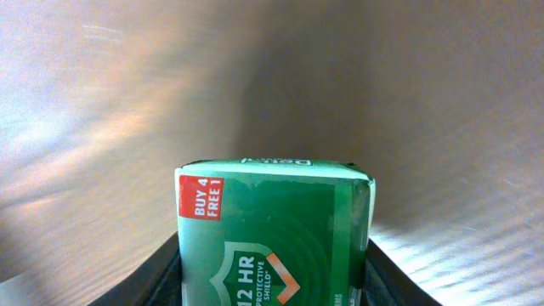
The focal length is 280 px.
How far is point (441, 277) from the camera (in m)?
0.109
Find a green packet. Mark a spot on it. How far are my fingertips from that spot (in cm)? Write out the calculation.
Where the fingertips would meet: at (268, 253), depth ≈ 9.5 cm
Green packet: at (274, 212), depth ≈ 6.9 cm
Forward = object depth - fingertip depth = 6.9 - 9.5 = -2.6 cm
Right of the fingertips ≈ 0.2 cm
Down from the fingertips ≈ -2.0 cm
Total distance = √(forward² + right² + down²) = √((-2.6)² + 0.2² + (-2.0)²) = 3.3 cm
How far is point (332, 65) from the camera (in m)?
0.111
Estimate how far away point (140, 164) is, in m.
0.143
